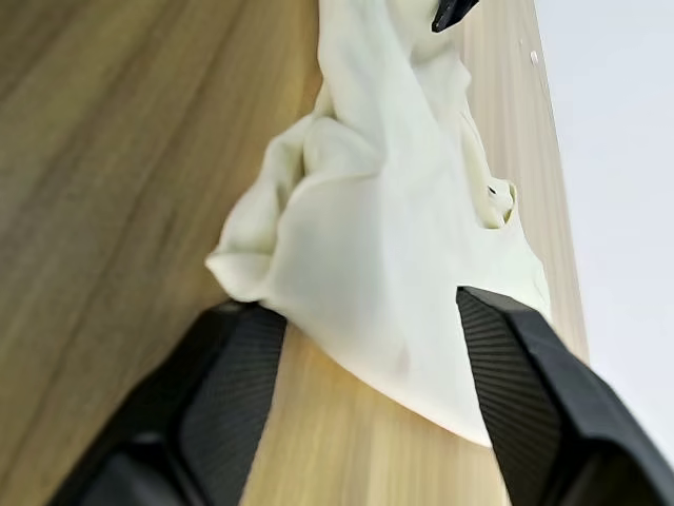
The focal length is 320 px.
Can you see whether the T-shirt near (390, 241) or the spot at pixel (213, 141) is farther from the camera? T-shirt near (390, 241)
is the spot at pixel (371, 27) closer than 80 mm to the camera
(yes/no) No
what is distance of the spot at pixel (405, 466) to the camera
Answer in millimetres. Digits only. 150
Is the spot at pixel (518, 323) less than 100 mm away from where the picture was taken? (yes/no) Yes
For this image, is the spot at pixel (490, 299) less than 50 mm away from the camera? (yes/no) No
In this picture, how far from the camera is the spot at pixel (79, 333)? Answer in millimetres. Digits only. 78
